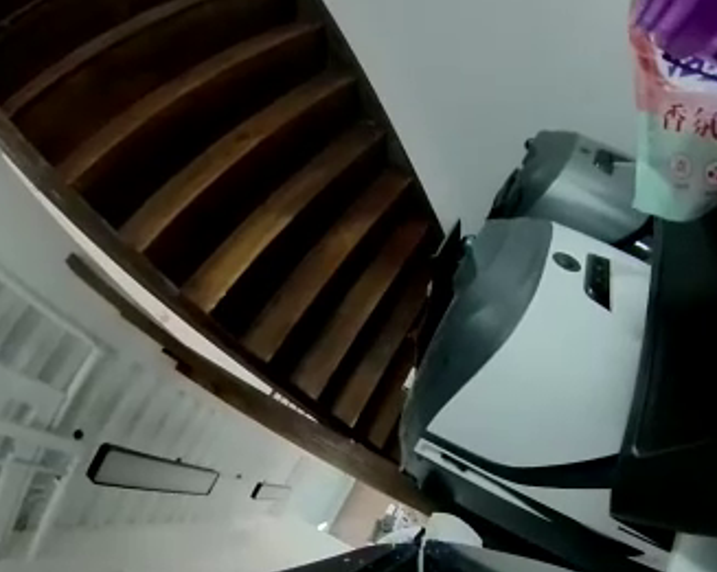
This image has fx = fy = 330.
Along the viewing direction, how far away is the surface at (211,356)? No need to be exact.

160 centimeters

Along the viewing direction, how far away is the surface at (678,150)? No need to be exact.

22 centimeters

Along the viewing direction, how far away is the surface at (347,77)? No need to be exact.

147 centimeters

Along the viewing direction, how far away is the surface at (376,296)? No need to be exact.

162 centimeters

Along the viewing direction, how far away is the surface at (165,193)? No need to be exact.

106 centimeters

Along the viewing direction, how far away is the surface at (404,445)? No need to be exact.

67 centimeters

